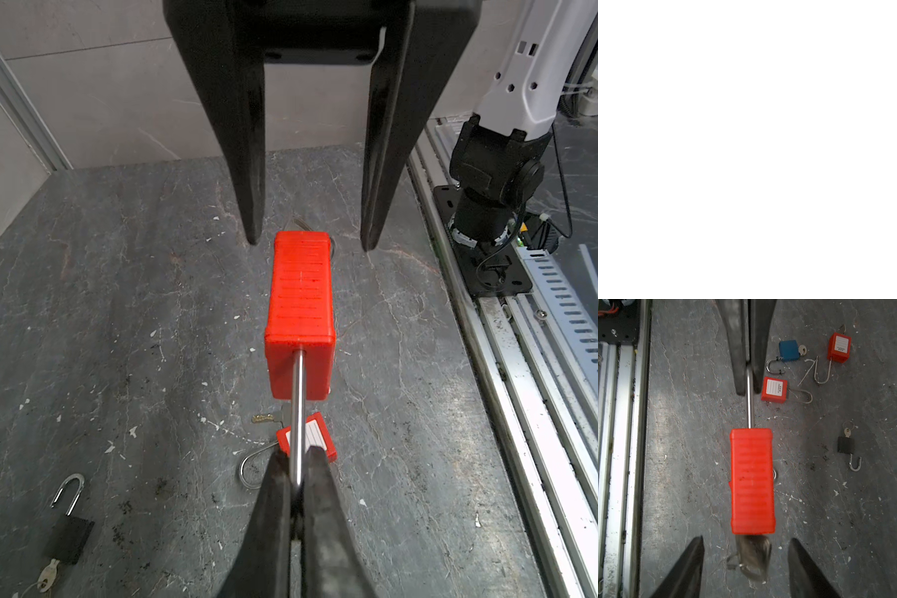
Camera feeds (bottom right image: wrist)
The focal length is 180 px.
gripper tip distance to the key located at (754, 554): 0.7 centimetres
